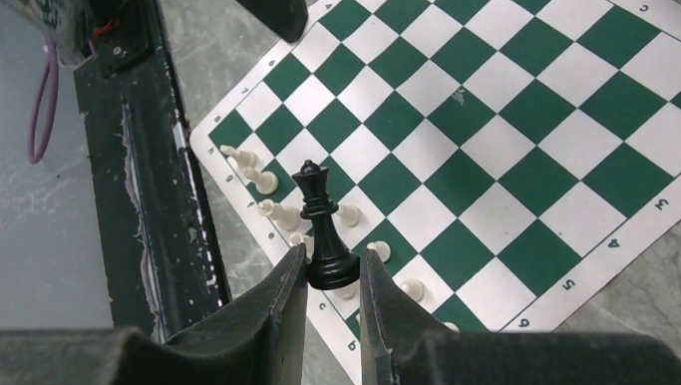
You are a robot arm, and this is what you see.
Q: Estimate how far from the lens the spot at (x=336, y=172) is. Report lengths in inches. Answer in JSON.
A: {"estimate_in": 13.9}
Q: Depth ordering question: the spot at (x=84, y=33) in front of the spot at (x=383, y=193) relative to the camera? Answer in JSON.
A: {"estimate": true}
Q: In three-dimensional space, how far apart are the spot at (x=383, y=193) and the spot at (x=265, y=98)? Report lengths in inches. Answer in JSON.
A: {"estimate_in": 6.0}
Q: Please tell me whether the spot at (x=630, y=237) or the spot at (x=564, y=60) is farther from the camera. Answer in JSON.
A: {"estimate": "spot at (x=564, y=60)"}
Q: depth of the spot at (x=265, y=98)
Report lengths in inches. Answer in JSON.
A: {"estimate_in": 15.8}
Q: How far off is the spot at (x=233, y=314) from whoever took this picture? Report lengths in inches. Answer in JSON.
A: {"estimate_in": 3.4}
